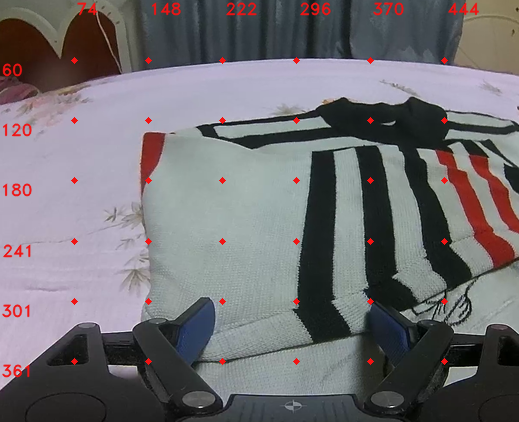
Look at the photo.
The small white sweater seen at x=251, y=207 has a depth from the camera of 8.2 inches.
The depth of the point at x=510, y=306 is 5.3 inches.
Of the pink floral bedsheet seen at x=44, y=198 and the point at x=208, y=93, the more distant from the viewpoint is the point at x=208, y=93.
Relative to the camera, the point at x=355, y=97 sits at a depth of 14.5 inches.
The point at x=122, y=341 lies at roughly 3.5 inches from the camera.
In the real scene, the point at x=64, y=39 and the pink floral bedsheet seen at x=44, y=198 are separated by 61.1 inches, point to point.
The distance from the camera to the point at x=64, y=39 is 48.9 inches.
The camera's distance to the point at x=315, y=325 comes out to 5.6 inches.
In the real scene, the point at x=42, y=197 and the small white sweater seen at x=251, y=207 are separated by 7.7 inches, point to point.
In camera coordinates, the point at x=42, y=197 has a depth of 9.6 inches.
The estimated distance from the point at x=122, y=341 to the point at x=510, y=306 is 7.5 inches.
